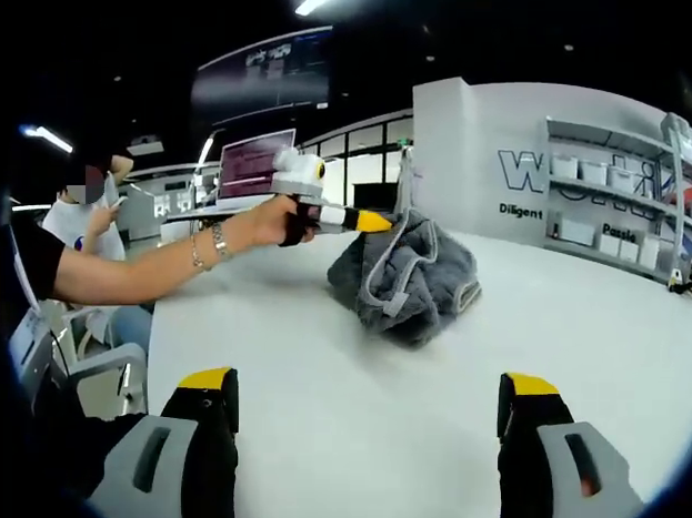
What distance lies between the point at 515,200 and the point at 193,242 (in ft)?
8.993

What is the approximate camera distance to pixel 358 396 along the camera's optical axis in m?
0.149

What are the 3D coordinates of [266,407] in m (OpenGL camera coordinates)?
(-0.057, -0.102, -0.134)

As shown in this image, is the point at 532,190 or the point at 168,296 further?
the point at 532,190

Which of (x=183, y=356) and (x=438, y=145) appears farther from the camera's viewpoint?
(x=438, y=145)

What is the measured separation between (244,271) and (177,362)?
0.292m

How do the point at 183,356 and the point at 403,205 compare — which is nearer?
the point at 183,356

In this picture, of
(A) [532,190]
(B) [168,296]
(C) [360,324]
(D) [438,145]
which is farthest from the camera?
(D) [438,145]

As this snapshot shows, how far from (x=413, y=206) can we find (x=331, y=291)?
2617 millimetres

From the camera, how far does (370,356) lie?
7.72 inches

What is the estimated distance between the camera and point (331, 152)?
485.7 cm

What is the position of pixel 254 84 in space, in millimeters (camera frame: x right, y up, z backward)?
(-320, 597, -602)

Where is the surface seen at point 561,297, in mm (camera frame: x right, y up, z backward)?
(378, -64, -283)

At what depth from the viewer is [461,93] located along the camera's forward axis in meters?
2.017

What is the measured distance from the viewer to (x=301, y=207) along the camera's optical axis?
0.309m

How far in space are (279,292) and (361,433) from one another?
0.257 m

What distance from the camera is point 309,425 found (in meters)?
0.122

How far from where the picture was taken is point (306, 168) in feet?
1.017

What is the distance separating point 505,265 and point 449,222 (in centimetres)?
223.0

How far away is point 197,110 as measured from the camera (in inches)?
26.27

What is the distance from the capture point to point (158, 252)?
0.954 ft

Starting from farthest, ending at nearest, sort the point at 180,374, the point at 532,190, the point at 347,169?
1. the point at 347,169
2. the point at 532,190
3. the point at 180,374

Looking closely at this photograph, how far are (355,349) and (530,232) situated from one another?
8.617 ft
